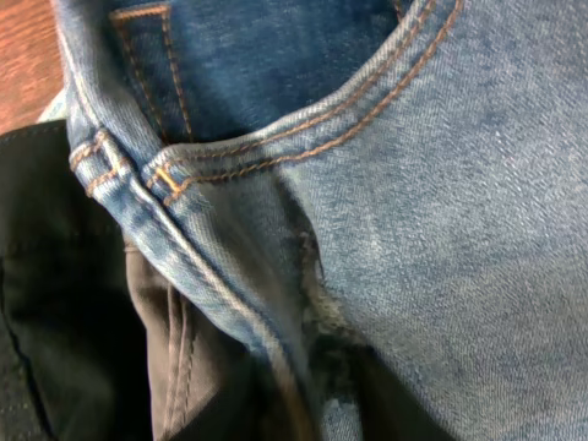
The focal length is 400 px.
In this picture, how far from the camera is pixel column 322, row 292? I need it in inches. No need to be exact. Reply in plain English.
It's 4 inches away.
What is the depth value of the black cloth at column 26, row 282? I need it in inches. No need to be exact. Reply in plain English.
The black cloth at column 26, row 282 sits about 4 inches away.
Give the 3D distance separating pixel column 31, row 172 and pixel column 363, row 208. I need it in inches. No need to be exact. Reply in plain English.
Estimated: 4 inches.
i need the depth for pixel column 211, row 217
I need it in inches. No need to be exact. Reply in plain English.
Estimated at 3 inches.
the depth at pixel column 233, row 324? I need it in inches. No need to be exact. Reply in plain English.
Estimated at 3 inches.
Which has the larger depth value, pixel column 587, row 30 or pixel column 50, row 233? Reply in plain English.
Pixel column 50, row 233 is the farther one.
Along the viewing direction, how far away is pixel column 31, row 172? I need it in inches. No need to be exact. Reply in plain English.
I'd say 5 inches.
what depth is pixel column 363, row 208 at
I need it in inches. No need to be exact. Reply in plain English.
The depth is 3 inches.
